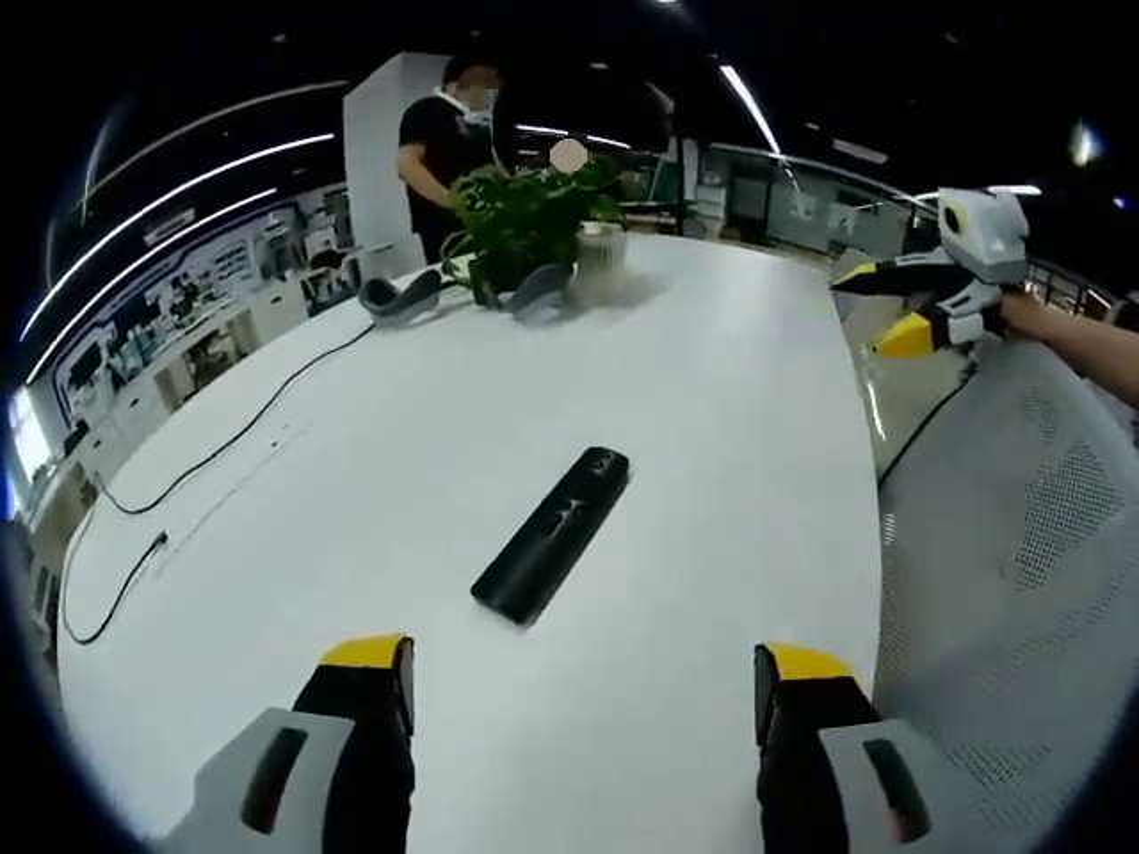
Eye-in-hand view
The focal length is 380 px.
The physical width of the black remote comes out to 4cm.
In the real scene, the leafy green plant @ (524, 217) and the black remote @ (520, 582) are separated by 55cm, point to point.
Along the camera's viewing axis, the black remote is 21cm out.
